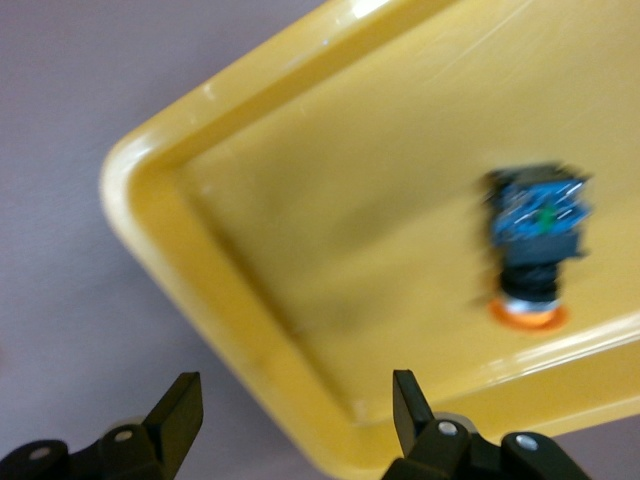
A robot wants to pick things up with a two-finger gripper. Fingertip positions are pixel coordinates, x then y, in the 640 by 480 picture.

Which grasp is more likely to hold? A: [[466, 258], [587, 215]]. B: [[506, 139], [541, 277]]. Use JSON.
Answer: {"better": "A", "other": "finger_hits_object"}

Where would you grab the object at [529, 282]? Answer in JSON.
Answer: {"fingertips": [[458, 273], [593, 214]]}

